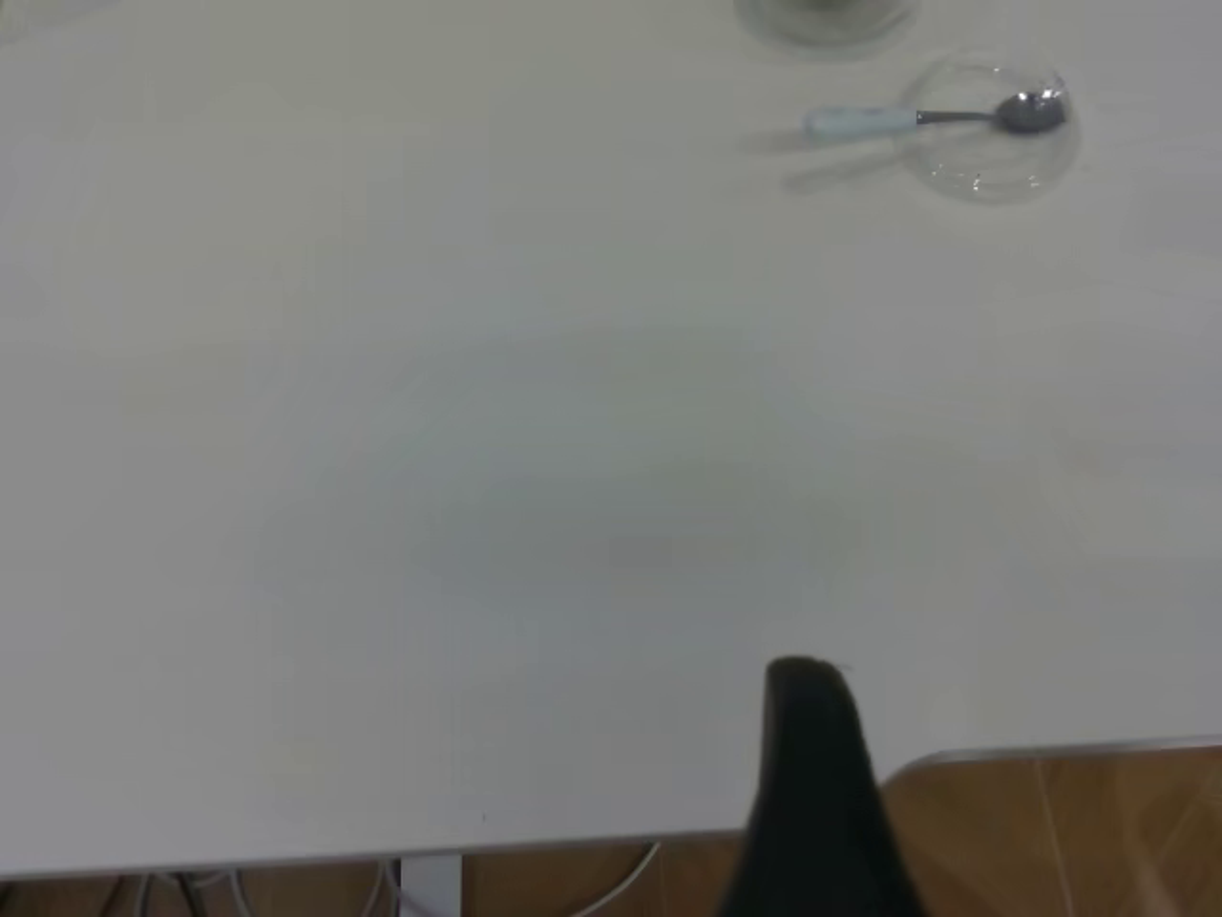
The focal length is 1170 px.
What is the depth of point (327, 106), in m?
0.603
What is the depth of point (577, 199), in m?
0.574
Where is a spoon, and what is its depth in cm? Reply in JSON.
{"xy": [1028, 113], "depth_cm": 58.5}
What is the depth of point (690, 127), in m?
0.592
